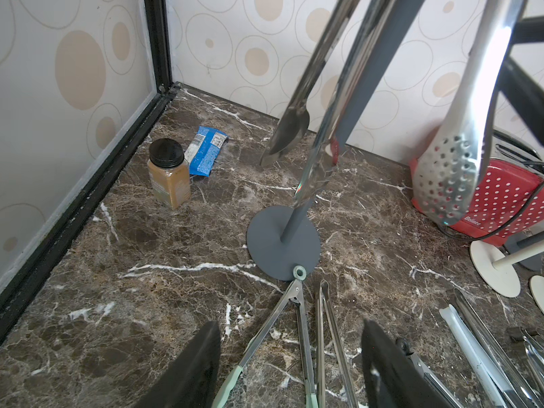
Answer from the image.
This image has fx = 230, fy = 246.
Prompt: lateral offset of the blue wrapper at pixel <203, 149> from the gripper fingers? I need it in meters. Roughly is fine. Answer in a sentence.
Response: Centering the tool tip on the blue wrapper at pixel <203, 149> calls for a sideways translation of 0.17 meters to the left.

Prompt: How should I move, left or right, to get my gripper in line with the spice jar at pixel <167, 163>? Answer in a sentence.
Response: The spice jar at pixel <167, 163> is positioned to the gripper's left.

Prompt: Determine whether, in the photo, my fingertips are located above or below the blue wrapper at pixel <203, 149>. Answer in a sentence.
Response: The fingertips appear below the blue wrapper at pixel <203, 149> in the photo.

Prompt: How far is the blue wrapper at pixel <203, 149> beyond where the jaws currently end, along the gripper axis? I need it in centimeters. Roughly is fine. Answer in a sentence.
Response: The forward distance from the fingertips along the gripper's pointing direction to the blue wrapper at pixel <203, 149> is 39 centimeters.

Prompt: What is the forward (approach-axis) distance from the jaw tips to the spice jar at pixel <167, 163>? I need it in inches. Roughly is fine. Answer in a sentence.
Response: The remaining forward travel before the fingers are even with the spice jar at pixel <167, 163> is 9 inches.

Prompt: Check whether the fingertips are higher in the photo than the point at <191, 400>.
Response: Yes.

